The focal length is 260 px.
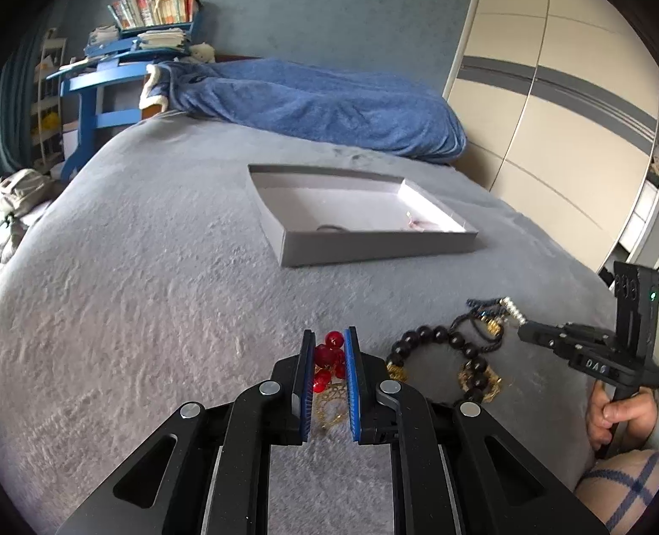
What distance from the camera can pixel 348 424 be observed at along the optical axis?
0.421 feet

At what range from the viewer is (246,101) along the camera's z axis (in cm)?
79.2

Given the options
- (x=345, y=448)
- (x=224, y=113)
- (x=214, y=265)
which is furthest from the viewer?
(x=224, y=113)

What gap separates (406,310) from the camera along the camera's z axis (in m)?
0.22

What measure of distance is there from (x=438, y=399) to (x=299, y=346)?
4.07 inches

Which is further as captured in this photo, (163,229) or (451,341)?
(163,229)

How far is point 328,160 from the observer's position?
57.1 cm

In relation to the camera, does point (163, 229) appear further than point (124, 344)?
Yes

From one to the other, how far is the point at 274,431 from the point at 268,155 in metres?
0.54

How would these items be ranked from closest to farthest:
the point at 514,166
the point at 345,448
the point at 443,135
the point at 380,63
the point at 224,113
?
the point at 345,448
the point at 224,113
the point at 443,135
the point at 514,166
the point at 380,63

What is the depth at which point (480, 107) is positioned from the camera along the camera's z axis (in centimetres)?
140.2

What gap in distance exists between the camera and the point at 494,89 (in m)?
1.24

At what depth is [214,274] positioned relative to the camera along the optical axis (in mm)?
199

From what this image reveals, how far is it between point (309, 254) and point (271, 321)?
74 millimetres

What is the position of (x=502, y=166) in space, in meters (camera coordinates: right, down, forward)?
(1.112, -0.658, 1.318)

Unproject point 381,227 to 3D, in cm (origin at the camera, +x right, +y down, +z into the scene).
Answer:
(6.9, -5.4, 34.0)

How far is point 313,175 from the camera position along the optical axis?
1.256ft

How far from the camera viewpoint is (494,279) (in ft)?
1.03

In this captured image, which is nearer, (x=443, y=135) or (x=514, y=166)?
(x=443, y=135)

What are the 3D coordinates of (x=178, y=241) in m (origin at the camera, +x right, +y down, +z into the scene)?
(-0.144, -0.026, 0.219)

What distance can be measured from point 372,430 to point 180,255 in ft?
0.69

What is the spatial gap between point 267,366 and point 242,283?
0.253 ft

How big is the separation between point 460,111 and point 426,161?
1.08 meters
